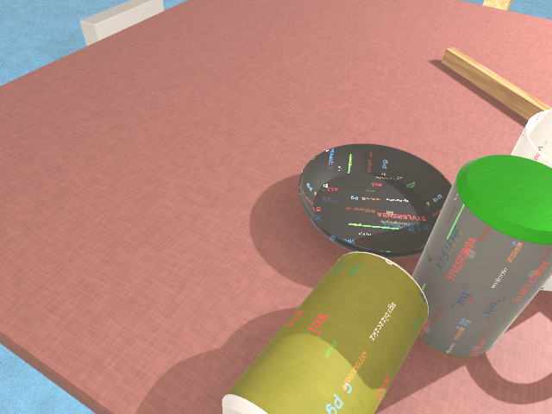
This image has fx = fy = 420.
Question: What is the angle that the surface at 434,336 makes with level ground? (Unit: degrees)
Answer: about 90°

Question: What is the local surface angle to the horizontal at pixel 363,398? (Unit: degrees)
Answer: about 52°

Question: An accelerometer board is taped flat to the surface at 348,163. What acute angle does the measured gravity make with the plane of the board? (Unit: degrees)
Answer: about 35°

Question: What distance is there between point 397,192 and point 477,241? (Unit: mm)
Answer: about 173 millimetres

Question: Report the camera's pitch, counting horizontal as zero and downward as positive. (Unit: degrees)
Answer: about 45°

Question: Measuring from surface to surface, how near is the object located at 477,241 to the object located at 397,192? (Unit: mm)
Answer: about 7 millimetres

